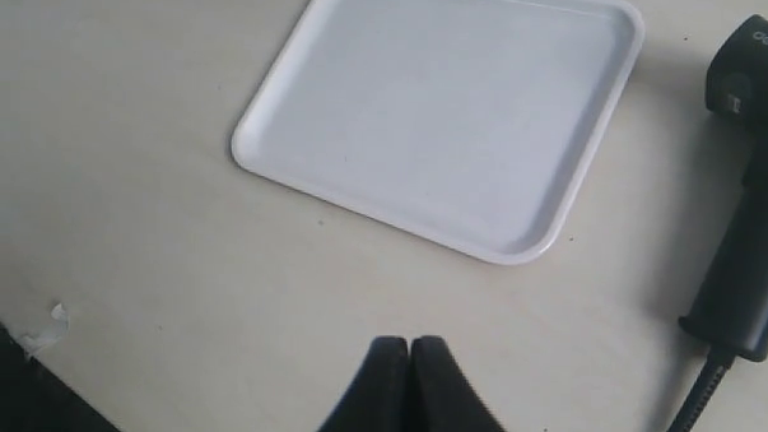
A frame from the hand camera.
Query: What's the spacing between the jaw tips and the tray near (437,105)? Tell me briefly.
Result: Something like 33.6 centimetres.
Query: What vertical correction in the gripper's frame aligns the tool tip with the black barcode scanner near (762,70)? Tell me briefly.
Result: It's 3.0 centimetres up in the gripper's frame.
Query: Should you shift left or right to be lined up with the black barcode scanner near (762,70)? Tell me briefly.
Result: Right for the black barcode scanner near (762,70).
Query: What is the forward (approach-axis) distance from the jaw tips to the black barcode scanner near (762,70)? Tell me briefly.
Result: The black barcode scanner near (762,70) is 20.2 centimetres ahead.
